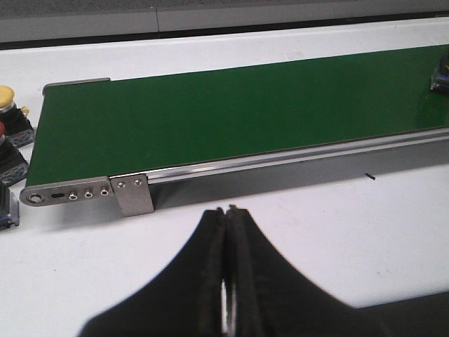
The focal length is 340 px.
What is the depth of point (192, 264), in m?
0.08
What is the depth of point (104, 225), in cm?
37.3
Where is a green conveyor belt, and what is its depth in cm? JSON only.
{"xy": [231, 116], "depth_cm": 38.9}
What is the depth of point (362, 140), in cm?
36.9
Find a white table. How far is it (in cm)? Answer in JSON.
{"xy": [393, 231], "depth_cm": 37.6}
